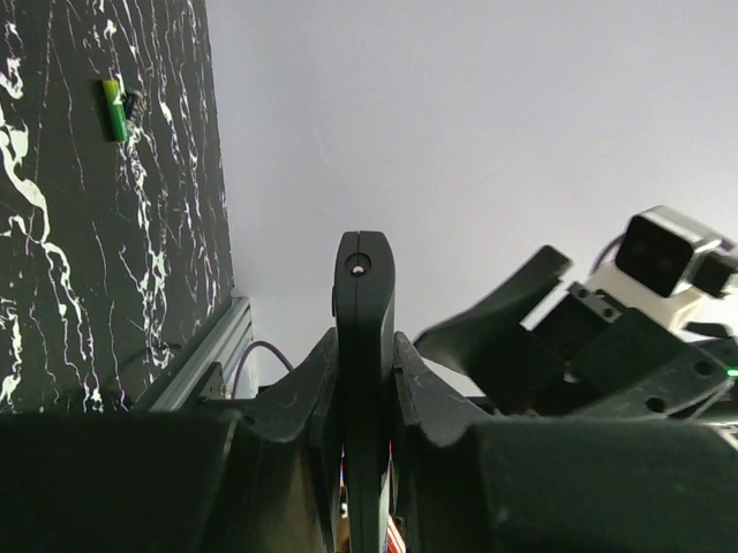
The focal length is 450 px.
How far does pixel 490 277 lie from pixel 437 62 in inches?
13.80

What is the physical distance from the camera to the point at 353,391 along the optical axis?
0.102 meters

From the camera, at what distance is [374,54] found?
0.658 m

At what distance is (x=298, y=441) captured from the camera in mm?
61

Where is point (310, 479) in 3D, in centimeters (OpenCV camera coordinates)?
(-1.0, 3.2, 7.3)

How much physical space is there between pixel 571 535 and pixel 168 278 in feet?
1.499

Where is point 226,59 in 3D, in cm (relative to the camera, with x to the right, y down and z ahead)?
(-20.8, -32.0, 64.4)

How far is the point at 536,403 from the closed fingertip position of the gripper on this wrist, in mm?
165

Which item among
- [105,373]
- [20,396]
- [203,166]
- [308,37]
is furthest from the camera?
[308,37]

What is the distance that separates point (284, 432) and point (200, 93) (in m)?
0.566

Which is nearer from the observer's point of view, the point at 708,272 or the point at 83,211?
the point at 708,272

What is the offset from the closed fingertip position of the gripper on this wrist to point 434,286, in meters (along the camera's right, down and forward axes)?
(0.110, -0.010, 0.622)

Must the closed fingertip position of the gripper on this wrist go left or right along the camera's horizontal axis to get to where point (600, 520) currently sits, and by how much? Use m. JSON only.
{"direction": "right", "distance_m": 0.017}

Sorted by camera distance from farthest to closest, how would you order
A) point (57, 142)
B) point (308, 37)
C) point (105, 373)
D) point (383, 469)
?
1. point (308, 37)
2. point (105, 373)
3. point (57, 142)
4. point (383, 469)

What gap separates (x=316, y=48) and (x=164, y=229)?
0.387 meters

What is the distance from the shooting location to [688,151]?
0.710 metres

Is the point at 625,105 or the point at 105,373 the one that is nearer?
the point at 105,373

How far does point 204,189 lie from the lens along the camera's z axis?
548 mm

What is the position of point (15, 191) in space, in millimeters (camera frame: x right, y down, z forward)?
(-190, -48, 237)

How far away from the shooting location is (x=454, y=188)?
72.0 centimetres

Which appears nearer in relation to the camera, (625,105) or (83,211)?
(83,211)

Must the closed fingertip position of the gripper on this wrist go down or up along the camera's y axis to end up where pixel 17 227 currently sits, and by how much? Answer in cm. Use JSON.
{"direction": "up", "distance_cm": 4.8}

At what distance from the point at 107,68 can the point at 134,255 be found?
14.2 cm

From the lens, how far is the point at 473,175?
2.345 ft

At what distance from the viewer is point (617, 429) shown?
0.034 meters

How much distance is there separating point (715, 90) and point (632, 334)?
66.5 cm

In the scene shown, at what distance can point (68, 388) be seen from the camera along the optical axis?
277 millimetres
